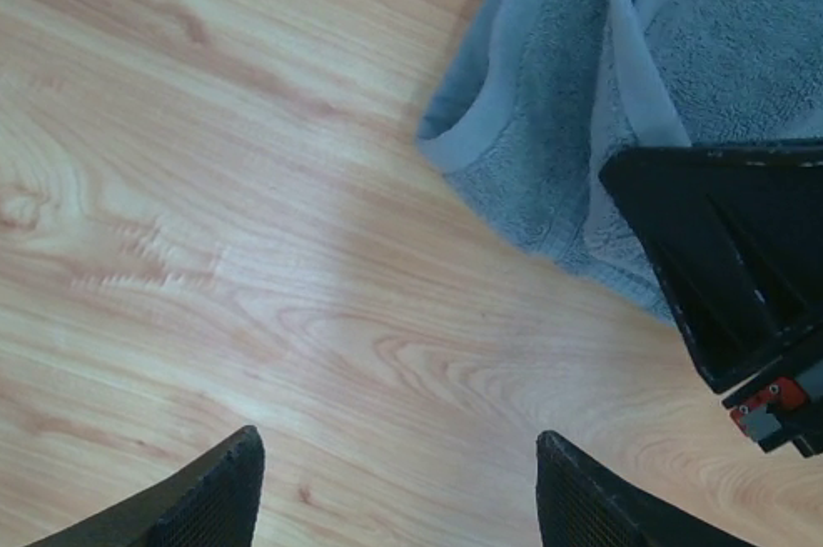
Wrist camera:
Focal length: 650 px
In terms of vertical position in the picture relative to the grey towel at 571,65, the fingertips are further down.
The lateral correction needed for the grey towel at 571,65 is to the right.
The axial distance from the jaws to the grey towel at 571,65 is 15.6cm.
